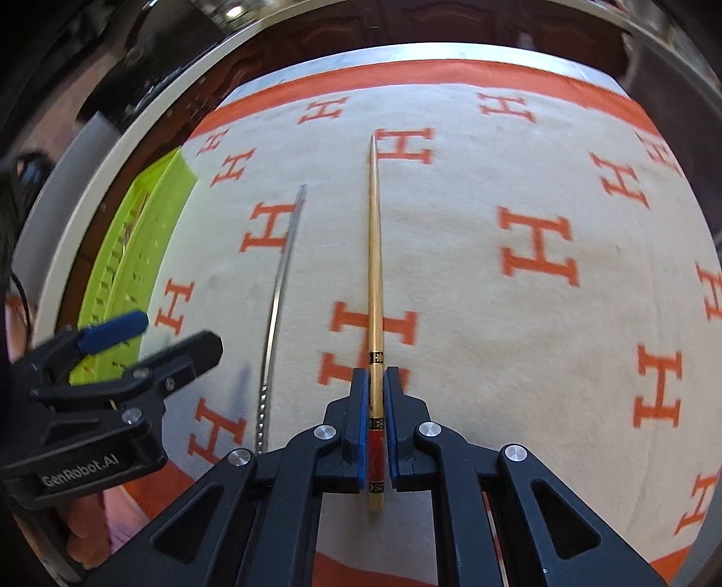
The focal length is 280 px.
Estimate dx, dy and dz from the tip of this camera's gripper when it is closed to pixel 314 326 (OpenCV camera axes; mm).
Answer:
(-33, -27, 20)

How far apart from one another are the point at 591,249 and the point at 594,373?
0.071 m

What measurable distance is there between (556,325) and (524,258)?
40 millimetres

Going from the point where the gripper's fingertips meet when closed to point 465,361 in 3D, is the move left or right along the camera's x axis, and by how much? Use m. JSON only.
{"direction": "right", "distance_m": 0.042}

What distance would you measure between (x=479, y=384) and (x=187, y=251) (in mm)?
249

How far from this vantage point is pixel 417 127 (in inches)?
7.18

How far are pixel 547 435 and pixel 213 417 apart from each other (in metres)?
0.191

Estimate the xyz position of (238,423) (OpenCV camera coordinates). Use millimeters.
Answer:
(-81, 68, 142)

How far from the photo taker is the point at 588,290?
0.116 meters

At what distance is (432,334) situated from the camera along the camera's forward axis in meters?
0.132

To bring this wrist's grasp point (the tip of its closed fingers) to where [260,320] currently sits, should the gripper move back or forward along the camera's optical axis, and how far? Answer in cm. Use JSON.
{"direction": "forward", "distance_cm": 3.1}

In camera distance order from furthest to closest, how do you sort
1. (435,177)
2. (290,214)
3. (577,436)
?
1. (290,214)
2. (435,177)
3. (577,436)

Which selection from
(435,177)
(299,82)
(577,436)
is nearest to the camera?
(577,436)

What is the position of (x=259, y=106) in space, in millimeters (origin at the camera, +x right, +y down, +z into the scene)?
(-153, -274, 275)

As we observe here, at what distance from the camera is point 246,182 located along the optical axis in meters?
0.212

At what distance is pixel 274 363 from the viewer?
0.148m

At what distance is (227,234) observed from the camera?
0.639 ft

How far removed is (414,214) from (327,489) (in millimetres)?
144

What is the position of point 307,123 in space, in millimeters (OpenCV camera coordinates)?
(-64, -181, 221)

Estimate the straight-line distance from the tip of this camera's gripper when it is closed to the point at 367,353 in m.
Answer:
0.017

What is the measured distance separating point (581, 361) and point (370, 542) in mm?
140

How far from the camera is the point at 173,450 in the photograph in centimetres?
14.8

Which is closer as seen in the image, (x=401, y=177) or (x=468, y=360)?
(x=468, y=360)

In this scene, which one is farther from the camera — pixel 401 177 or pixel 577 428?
pixel 401 177

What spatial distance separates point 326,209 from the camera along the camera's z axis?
0.570ft

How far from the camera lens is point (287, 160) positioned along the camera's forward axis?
0.206 m

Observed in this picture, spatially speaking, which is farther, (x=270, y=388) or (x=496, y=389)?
(x=270, y=388)
